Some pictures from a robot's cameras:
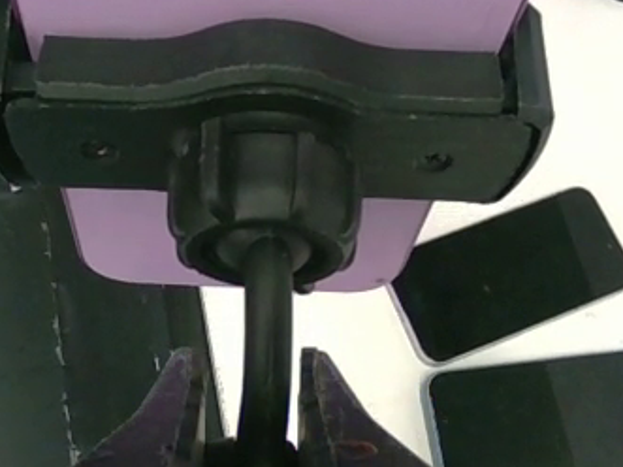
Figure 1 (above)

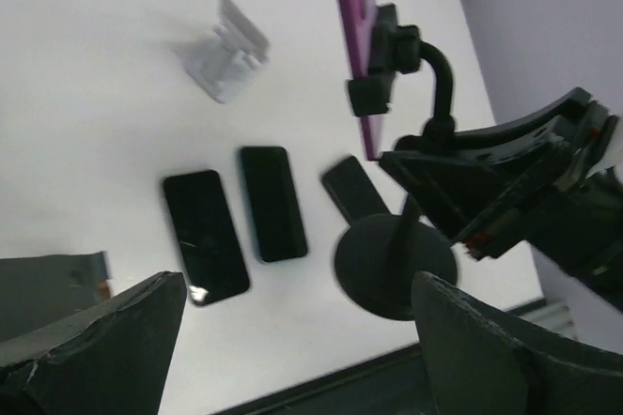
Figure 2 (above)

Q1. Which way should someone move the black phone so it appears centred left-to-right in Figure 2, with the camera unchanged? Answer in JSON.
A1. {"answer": "right"}

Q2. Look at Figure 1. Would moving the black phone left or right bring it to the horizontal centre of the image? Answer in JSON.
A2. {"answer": "left"}

